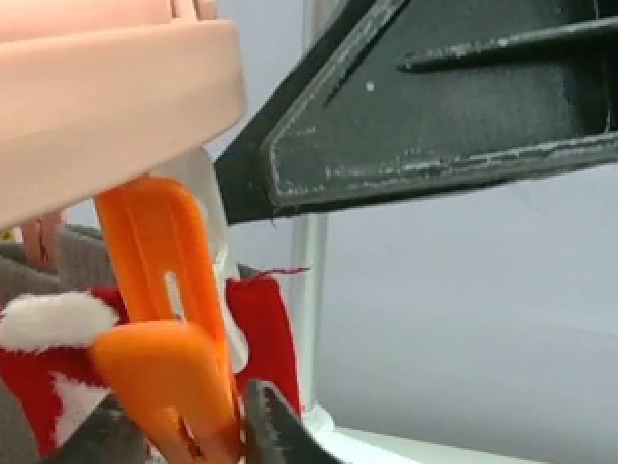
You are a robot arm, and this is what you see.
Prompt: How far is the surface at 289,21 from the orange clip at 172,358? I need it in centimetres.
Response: 48.9

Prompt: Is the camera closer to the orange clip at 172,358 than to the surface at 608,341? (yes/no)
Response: yes

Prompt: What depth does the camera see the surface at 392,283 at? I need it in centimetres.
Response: 63.0

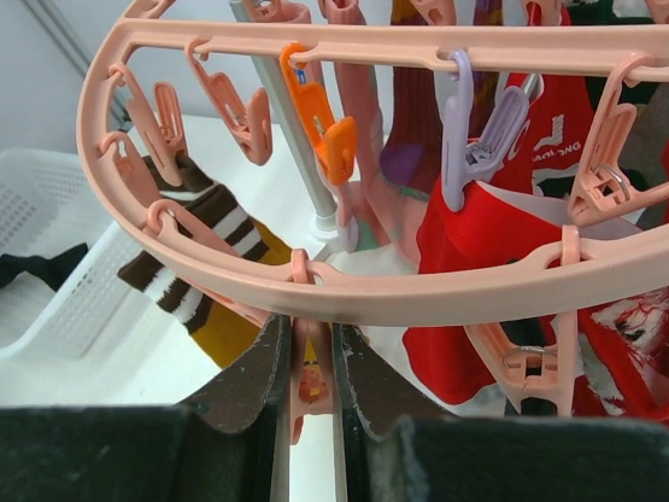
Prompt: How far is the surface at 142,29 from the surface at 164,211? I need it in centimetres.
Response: 12.5

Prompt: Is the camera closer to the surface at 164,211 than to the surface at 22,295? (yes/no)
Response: yes

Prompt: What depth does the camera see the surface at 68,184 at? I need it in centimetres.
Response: 70.5

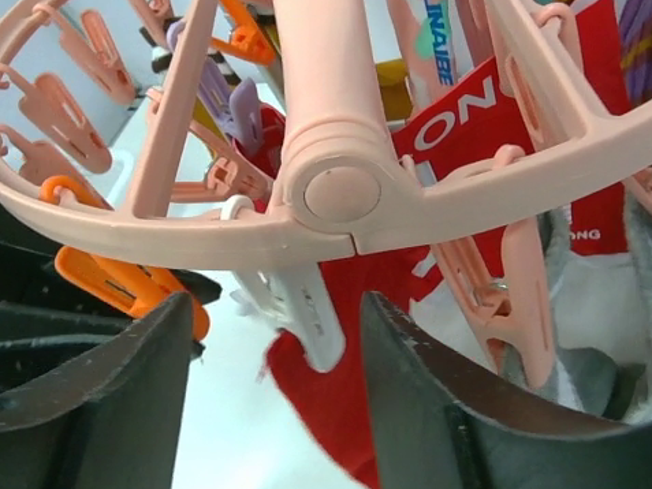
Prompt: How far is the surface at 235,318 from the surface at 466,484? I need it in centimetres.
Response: 52.8

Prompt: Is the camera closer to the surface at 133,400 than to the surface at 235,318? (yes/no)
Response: yes

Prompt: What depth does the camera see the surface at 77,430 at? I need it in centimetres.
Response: 6.3

